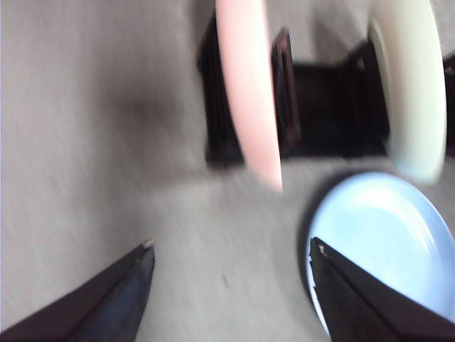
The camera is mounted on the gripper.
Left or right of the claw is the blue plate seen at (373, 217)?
Should be right.
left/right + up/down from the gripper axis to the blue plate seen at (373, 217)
It's 6.6 in right and 4.6 in down in the gripper's frame.
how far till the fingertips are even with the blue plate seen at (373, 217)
Around 9.4 in forward.
